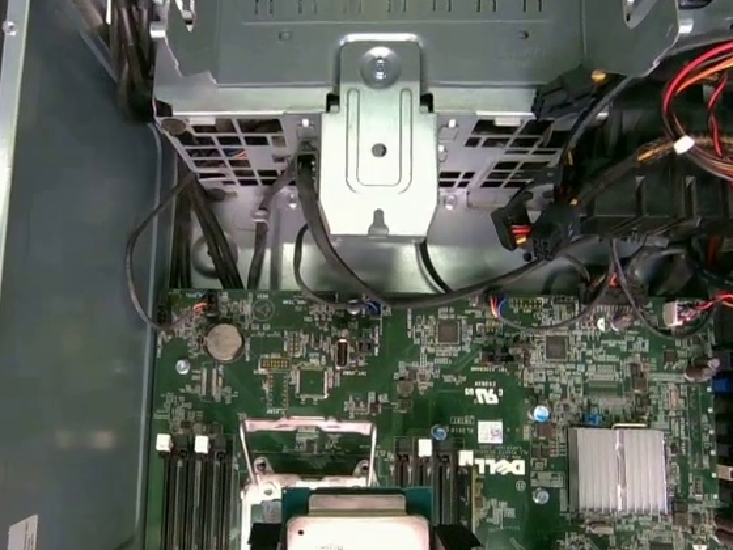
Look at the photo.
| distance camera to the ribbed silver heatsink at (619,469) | 26 cm. |
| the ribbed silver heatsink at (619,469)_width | 5 cm. |
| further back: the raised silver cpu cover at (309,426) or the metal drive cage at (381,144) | The raised silver cpu cover. |
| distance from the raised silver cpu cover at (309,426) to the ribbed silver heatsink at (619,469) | 16 cm. |
